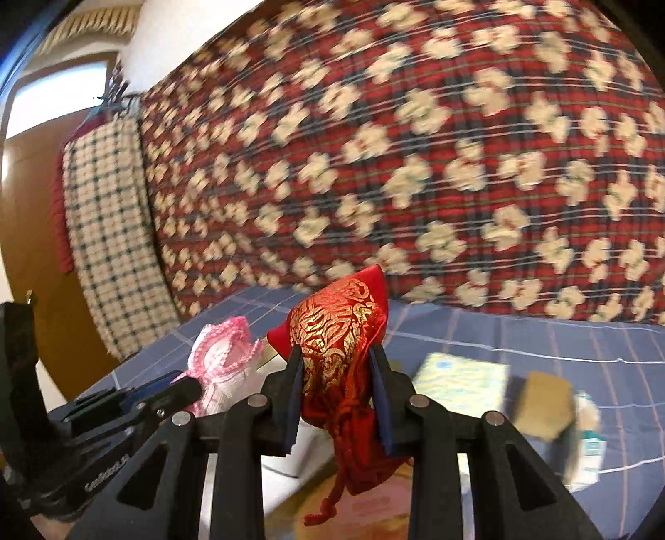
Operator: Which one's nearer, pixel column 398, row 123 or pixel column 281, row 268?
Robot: pixel column 398, row 123
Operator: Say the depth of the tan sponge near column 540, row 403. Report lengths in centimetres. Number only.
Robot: 17
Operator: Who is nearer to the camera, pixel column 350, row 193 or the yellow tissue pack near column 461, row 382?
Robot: yellow tissue pack near column 461, row 382
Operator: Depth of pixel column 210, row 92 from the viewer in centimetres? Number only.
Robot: 46
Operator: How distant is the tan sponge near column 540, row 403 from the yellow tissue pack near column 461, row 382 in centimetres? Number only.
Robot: 9
